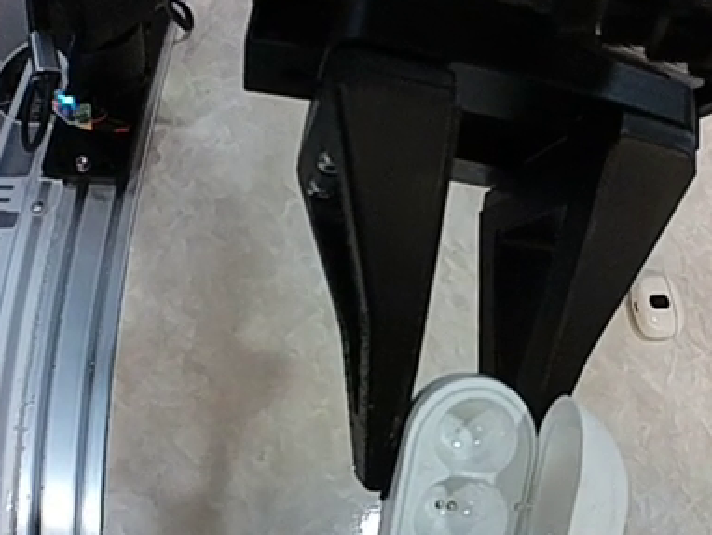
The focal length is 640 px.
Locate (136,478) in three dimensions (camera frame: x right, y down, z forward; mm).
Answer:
(-141, 130, 372)

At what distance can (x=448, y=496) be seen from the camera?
10.4cm

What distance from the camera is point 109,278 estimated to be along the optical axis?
16.68 inches

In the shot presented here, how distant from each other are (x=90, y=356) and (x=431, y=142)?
36.2 cm

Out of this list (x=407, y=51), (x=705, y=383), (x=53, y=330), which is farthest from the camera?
(x=705, y=383)

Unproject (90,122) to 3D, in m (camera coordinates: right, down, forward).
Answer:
(-0.197, -0.108, 0.435)

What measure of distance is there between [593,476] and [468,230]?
404mm

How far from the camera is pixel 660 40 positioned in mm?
70

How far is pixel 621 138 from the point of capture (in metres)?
0.104

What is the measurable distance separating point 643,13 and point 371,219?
0.175 ft

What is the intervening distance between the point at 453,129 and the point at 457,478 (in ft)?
0.194

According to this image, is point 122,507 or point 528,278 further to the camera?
point 122,507

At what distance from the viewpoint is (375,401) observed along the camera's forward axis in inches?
4.39

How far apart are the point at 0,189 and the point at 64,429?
0.633 ft

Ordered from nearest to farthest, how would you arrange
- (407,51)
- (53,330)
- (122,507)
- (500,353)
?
(407,51) < (500,353) < (122,507) < (53,330)

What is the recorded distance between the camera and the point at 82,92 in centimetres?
42.2

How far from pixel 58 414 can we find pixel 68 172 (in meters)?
0.176

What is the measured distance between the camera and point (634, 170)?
10.6 centimetres

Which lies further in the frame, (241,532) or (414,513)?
(241,532)

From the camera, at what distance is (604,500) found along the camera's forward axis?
0.092 meters

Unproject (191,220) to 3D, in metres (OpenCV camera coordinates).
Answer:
(-0.120, -0.034, 0.453)

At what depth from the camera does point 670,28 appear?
0.220ft
